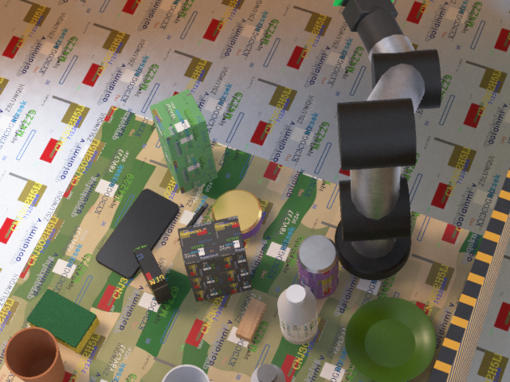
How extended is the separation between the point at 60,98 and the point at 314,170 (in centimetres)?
70.4

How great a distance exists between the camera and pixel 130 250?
2075 millimetres

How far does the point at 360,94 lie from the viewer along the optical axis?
10.324ft

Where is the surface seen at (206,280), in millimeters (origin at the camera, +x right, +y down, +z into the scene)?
(-78, 144, 1961)

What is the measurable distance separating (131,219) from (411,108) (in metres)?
0.607

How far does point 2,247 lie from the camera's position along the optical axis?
3026 millimetres

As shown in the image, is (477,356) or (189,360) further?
(477,356)

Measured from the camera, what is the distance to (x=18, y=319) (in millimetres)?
2043

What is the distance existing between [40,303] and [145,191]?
0.270 metres

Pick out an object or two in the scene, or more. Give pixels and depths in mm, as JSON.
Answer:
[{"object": "block", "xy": [251, 320], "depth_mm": 1993}, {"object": "cup", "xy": [34, 356], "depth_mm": 1990}]

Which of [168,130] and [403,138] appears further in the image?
[168,130]

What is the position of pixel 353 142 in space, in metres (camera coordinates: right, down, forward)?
(0.137, -0.068, 1.700)

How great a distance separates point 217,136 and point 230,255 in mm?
1253

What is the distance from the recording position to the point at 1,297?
2968 mm

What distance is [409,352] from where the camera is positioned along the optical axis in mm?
1968

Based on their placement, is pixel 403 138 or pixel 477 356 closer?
pixel 403 138

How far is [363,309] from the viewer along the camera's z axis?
198.9 cm

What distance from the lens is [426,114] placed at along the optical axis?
10.198 ft
